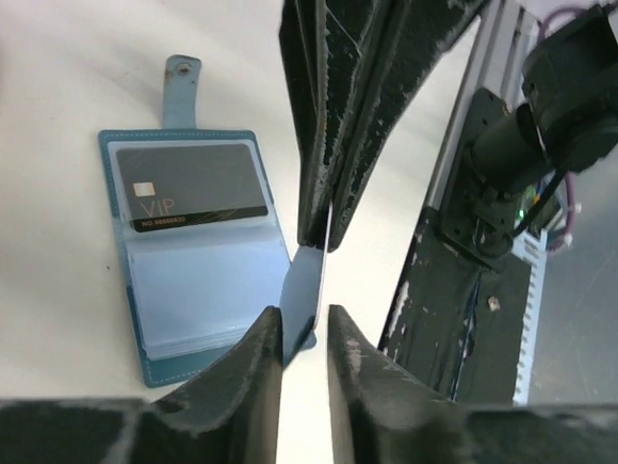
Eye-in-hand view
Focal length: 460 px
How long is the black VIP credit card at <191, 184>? 0.085 metres
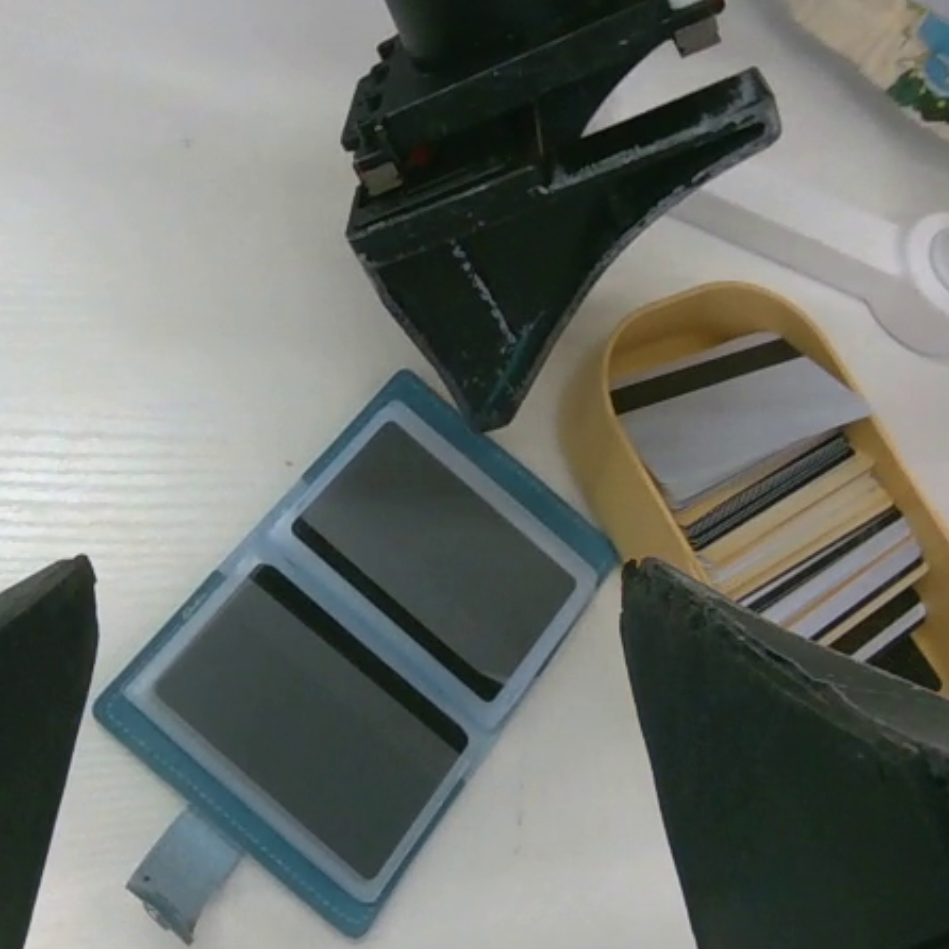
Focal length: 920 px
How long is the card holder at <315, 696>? 0.183 metres
